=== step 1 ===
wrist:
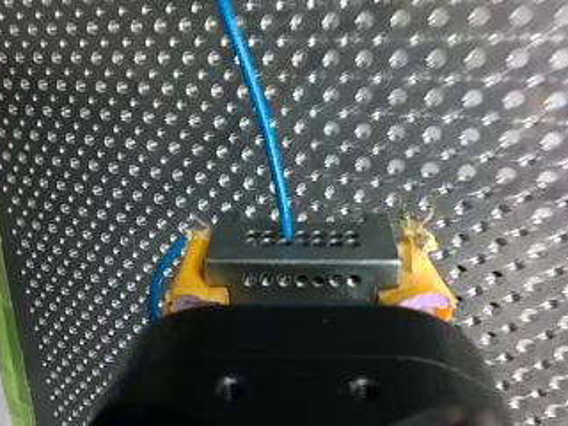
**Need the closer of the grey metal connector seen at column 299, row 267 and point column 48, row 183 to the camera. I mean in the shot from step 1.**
The grey metal connector seen at column 299, row 267

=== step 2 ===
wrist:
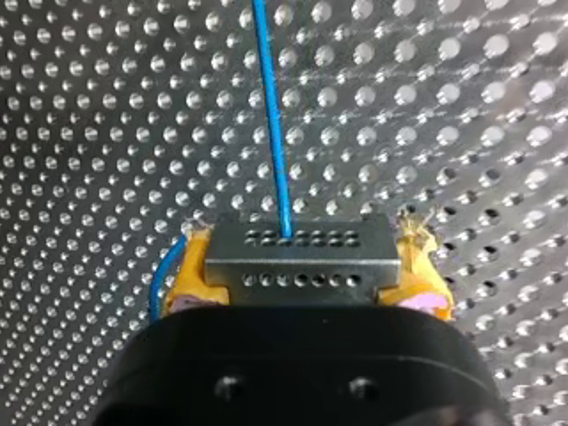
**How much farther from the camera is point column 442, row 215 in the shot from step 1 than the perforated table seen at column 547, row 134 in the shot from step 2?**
67 millimetres

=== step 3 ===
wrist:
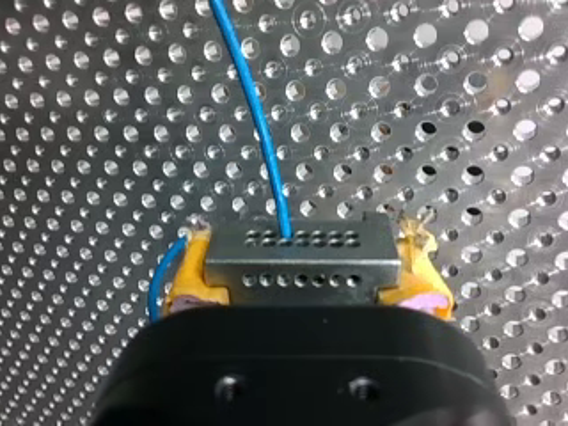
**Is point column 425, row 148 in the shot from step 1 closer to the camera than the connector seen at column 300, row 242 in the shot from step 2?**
No

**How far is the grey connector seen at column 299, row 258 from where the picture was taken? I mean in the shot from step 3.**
122 millimetres

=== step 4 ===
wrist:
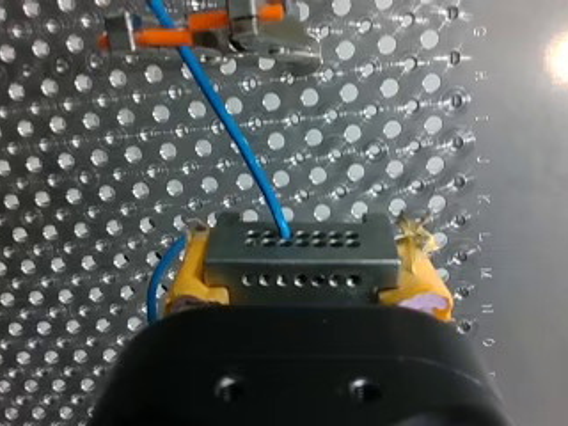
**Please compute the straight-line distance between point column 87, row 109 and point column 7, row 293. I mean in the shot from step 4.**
140 millimetres

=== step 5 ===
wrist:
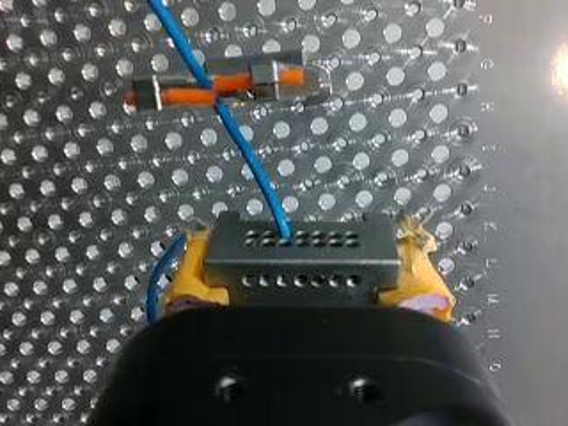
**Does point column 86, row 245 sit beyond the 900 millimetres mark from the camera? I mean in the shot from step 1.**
No

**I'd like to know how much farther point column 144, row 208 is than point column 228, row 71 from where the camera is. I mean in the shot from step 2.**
59 millimetres

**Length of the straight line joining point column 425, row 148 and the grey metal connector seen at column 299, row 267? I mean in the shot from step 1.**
218 millimetres

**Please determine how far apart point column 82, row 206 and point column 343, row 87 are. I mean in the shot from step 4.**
177 millimetres

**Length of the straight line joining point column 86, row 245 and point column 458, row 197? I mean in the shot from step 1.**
323 millimetres

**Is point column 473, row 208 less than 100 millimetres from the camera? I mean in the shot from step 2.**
No

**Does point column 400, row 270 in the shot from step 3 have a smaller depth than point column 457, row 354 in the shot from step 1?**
No

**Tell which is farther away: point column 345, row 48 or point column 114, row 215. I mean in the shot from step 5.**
Point column 114, row 215

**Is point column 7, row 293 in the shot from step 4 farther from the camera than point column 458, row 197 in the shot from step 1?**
Yes

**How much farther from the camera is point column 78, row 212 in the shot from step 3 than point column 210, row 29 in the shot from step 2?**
55 millimetres

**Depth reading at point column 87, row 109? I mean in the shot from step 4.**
324 millimetres

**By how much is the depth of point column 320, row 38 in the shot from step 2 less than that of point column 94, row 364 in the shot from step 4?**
79 millimetres

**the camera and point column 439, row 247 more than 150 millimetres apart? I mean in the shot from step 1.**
Yes

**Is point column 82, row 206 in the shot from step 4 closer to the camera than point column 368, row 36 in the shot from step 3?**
No

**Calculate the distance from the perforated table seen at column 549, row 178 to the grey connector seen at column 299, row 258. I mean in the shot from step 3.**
171 millimetres

